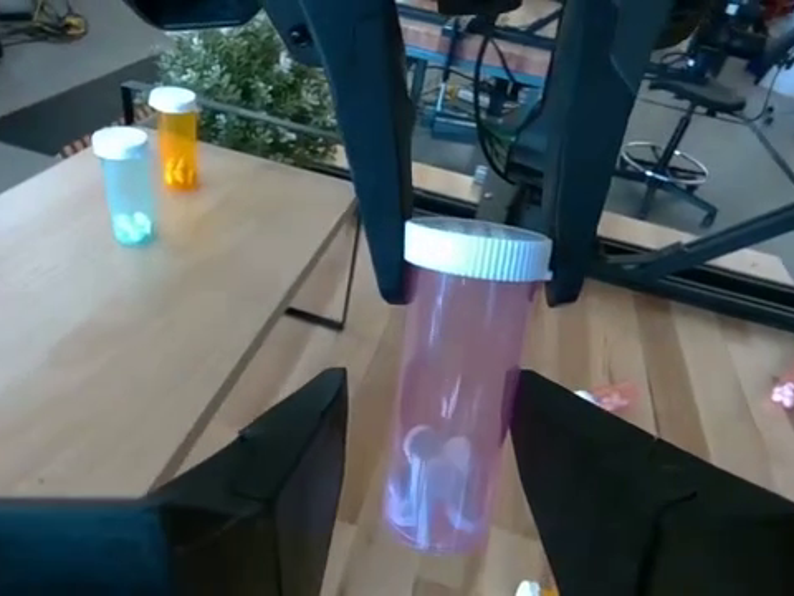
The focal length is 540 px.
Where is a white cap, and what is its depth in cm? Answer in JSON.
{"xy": [475, 249], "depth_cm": 9.1}
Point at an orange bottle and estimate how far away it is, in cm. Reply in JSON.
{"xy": [174, 100], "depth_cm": 32.9}
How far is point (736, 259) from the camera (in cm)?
70.8
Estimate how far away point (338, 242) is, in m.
0.62
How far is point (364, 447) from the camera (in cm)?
41.2
